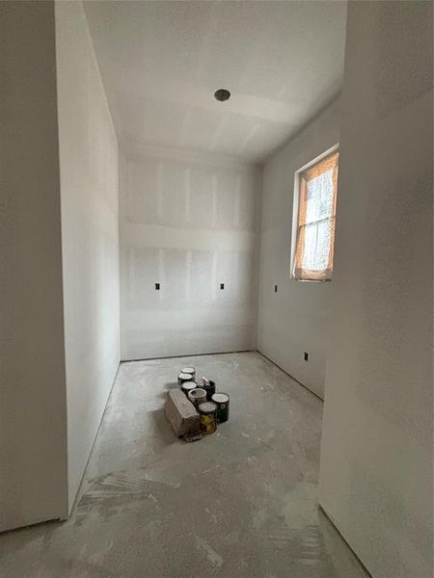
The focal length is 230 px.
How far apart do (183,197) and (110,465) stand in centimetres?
313

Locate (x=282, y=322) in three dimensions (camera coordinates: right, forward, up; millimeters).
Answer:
(899, 3240, -460)

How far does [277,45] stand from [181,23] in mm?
691

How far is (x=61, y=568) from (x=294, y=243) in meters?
3.19

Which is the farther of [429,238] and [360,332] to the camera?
[360,332]

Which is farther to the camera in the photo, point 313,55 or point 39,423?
point 313,55

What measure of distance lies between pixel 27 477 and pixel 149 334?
2311 millimetres

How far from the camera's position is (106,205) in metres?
2.36

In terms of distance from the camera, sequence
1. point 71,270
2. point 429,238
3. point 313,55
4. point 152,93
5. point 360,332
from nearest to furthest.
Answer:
point 429,238
point 360,332
point 71,270
point 313,55
point 152,93

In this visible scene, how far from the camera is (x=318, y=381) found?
100.0 inches

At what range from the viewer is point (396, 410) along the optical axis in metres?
0.92

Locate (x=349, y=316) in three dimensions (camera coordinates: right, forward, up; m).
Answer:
(0.64, 1.14, -0.13)

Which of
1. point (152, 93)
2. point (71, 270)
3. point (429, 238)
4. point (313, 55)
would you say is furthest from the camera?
point (152, 93)

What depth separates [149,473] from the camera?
5.03 ft

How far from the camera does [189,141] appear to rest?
3020 millimetres

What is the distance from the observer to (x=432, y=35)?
0.80m

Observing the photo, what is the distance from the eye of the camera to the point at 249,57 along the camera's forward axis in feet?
5.92

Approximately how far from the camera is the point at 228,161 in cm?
350

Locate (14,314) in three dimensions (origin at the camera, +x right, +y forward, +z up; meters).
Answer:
(-0.93, 1.08, -0.12)

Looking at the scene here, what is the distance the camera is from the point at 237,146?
3162mm

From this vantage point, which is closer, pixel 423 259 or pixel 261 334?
pixel 423 259

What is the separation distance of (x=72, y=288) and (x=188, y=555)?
143 cm

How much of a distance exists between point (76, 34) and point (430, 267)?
2.17 meters
